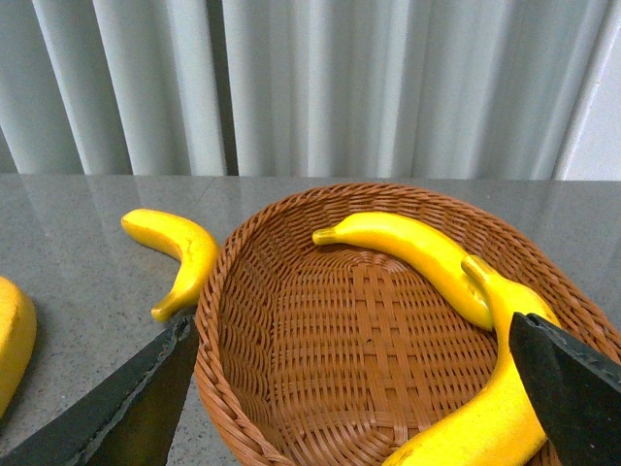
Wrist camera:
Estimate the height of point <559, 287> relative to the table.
~0.064 metres
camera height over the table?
~0.225 metres
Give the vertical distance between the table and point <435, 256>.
~0.046 metres
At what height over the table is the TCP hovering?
~0.156 metres
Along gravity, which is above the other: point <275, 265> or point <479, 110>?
Point <479, 110>
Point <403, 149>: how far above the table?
~0.041 metres
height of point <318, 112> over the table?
~0.098 metres
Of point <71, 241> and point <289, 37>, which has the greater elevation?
Point <289, 37>
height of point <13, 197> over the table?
~0.000 metres
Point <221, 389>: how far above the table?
~0.069 metres
